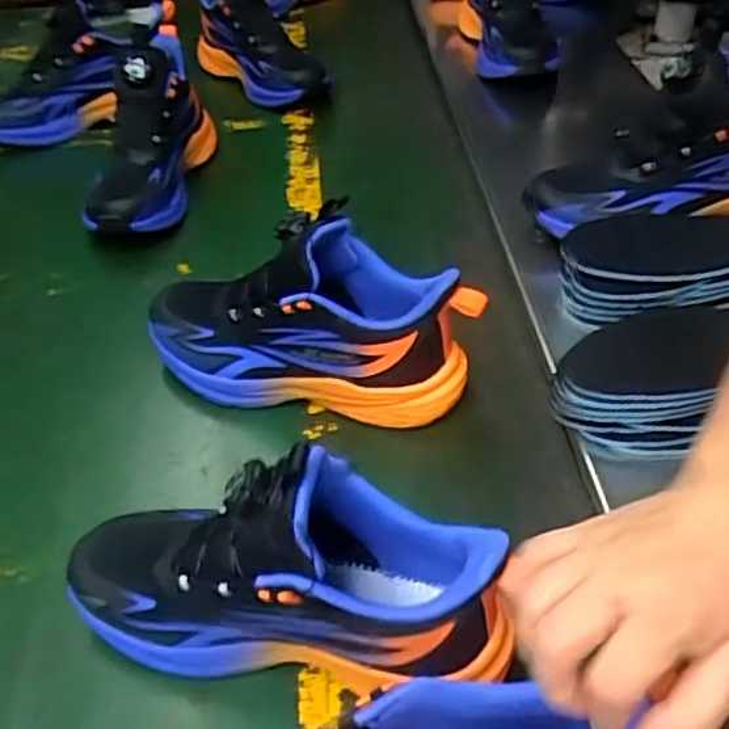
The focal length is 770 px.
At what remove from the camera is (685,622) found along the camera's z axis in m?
0.269

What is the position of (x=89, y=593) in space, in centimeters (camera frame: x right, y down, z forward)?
(-15.2, 12.7, 42.5)

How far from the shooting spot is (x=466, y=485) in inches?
21.56

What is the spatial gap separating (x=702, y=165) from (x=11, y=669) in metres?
0.616

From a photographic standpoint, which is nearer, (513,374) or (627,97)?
(513,374)

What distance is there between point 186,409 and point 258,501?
0.266 m

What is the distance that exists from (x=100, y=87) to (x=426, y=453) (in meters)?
0.685

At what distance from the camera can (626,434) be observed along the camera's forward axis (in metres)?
0.498

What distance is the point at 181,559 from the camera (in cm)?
40.6

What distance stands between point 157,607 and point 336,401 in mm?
200

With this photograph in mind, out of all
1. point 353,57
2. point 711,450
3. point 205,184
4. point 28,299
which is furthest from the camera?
point 353,57

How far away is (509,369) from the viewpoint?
23.60 inches

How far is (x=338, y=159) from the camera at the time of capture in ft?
2.879

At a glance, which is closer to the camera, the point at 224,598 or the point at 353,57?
the point at 224,598

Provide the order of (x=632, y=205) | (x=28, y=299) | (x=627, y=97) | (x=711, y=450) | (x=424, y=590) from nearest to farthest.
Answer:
(x=711, y=450), (x=424, y=590), (x=632, y=205), (x=28, y=299), (x=627, y=97)

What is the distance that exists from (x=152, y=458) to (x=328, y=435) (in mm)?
127

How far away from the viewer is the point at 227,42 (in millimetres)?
1032

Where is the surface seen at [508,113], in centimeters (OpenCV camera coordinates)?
(16.9, -29.6, 90.6)

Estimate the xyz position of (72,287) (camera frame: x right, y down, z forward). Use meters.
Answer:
(-0.274, -0.072, 0.721)

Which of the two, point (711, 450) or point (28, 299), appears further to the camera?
point (28, 299)

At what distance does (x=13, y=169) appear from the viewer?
0.997 meters

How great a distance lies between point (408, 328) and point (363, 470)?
116mm

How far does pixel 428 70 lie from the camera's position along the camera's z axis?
110.5 cm
